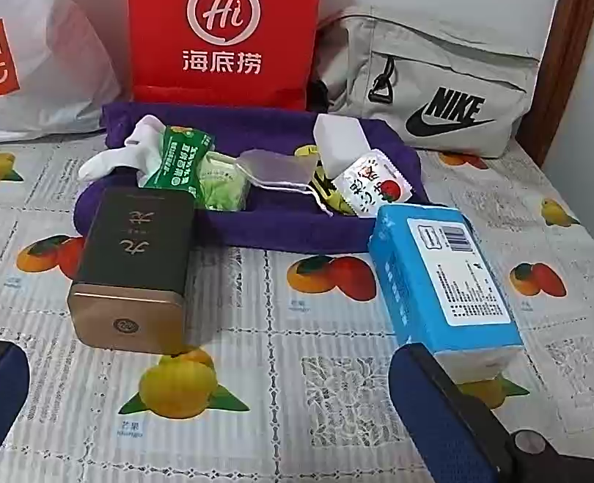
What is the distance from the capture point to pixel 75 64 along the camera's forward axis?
0.434 metres

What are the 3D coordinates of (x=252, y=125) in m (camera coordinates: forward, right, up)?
(0.549, -0.053, 0.144)

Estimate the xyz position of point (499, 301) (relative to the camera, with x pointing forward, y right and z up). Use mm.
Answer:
(341, 167, -49)

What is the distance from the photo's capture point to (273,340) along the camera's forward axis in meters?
0.347

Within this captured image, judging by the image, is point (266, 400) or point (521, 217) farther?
point (521, 217)

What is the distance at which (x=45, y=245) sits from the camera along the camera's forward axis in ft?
1.198

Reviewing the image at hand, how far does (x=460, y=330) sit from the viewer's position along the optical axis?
0.311 m

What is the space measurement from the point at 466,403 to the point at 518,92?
0.644 meters

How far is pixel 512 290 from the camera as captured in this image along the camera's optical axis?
1.439ft

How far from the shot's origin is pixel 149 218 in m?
0.329

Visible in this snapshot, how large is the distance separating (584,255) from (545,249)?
76 millimetres

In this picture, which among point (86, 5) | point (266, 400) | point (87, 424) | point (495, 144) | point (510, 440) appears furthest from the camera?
point (495, 144)

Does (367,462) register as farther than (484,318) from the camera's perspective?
No

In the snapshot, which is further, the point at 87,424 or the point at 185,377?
the point at 185,377

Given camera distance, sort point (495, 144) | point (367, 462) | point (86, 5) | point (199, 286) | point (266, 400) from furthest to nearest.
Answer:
1. point (495, 144)
2. point (86, 5)
3. point (199, 286)
4. point (266, 400)
5. point (367, 462)

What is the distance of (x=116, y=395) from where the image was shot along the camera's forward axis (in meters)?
0.284

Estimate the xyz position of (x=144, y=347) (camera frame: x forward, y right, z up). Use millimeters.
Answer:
(309, -108, -79)

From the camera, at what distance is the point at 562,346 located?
0.391 meters

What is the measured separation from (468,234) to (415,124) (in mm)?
241

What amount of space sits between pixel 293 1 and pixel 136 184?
0.280 m

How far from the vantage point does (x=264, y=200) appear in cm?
46.4

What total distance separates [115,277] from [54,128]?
0.957ft

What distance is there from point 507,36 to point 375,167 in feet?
1.540
